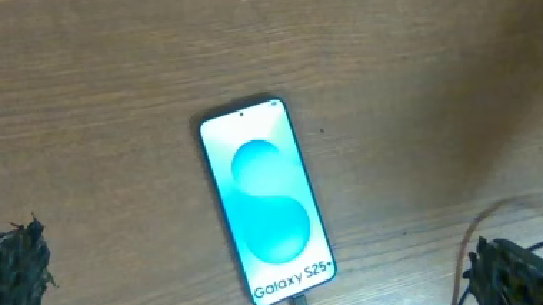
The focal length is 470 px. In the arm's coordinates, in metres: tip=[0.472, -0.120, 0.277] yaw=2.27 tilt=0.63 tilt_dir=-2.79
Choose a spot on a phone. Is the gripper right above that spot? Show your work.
Phone: at (253, 153)
Spot straight below the gripper: (181, 182)
Error right in the picture ≈ 0.056 m
Error up in the picture ≈ 0.023 m
Picture right, in the arm's axes = (cos(yaw), sin(yaw)) = (cos(2.27), sin(2.27)) = (-0.644, 0.765)
Picture up, in the arm's axes = (-sin(yaw), cos(yaw)) = (-0.765, -0.644)
Move = error right × picture right + error up × picture up = 0.056 × (-0.644, 0.765) + 0.023 × (-0.765, -0.644) = (-0.054, 0.028) m
New position = tip + move = (0.472, -0.120) + (-0.054, 0.028) = (0.418, -0.092) m
Length of the move = √((-0.054)² + 0.028²) = 0.061 m
Lined up (within 0.02 m)? 0.061 ≥ 0.02, so no
